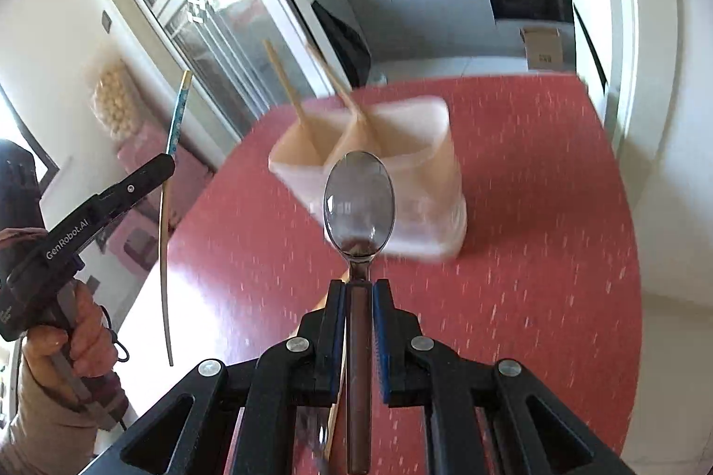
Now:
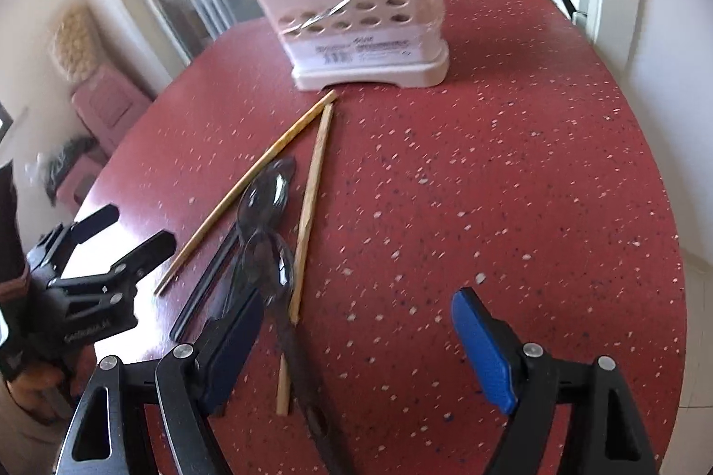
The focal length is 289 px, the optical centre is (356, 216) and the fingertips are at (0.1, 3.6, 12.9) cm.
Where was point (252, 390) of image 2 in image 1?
out of view
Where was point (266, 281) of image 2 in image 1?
[308, 434]
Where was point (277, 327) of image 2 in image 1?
[315, 459]
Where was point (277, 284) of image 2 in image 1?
[315, 439]
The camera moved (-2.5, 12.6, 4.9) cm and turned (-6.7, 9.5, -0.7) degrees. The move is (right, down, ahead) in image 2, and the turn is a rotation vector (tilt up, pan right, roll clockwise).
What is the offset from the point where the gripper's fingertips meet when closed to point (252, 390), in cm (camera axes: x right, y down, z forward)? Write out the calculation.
Match in image 1: out of view, so can't triangulate
Depth by eye ≈ 13.4 cm
Right of the camera ≈ -5.9 cm
Down from the camera ≈ 9.8 cm
Offset = (right, down, depth) − fingertips = (-5.9, 9.8, 13.4) − (0.1, 3.6, 12.9) = (-6.0, 6.2, 0.5) cm
Is that point where the fingertips would close? no
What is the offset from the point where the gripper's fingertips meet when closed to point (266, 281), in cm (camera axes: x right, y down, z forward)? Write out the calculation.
Match in image 1: (308, 434)
Lens distortion: too large to triangulate
Depth by eye ≈ 16.1 cm
Right of the camera ≈ -5.3 cm
Down from the camera ≈ 3.8 cm
Offset = (right, down, depth) − fingertips = (-5.3, 3.8, 16.1) − (0.1, 3.6, 12.9) = (-5.4, 0.2, 3.2) cm
Is that point where the fingertips would close? no
